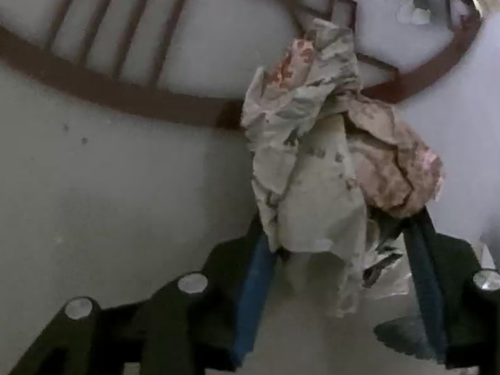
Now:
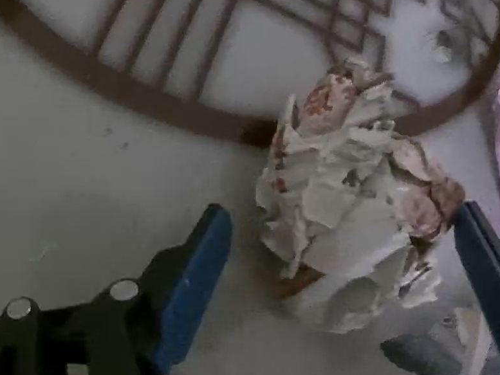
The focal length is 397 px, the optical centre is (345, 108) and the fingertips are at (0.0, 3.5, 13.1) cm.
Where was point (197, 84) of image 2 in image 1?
[156, 68]
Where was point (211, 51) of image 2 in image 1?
[169, 33]
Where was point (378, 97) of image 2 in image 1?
[335, 55]
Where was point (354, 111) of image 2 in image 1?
[312, 74]
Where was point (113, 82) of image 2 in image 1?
[68, 74]
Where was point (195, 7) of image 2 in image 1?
out of view
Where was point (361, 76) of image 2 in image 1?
[321, 36]
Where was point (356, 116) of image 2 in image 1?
[314, 78]
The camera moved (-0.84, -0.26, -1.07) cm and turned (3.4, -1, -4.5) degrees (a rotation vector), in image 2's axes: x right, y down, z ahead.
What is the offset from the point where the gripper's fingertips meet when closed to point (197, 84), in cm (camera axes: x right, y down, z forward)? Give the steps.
In image 1: (156, 68)
Lens distortion: too large to triangulate
Estimated depth ≈ 14.2 cm
Right of the camera ≈ -5.5 cm
Down from the camera ≈ -0.9 cm
From the fingertips = (right, down, depth) - fingertips = (-5.5, -0.9, 14.2) - (0.0, 3.5, 13.1) = (-5.5, -4.4, 1.1) cm
Between the fingers? no
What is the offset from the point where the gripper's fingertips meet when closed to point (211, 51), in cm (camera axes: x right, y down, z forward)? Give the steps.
In image 1: (169, 33)
Lens distortion: too large to triangulate
Estimated depth ≈ 14.9 cm
Right of the camera ≈ -5.3 cm
Down from the camera ≈ -2.2 cm
From the fingertips = (right, down, depth) - fingertips = (-5.3, -2.2, 14.9) - (0.0, 3.5, 13.1) = (-5.3, -5.7, 1.8) cm
Between the fingers? no
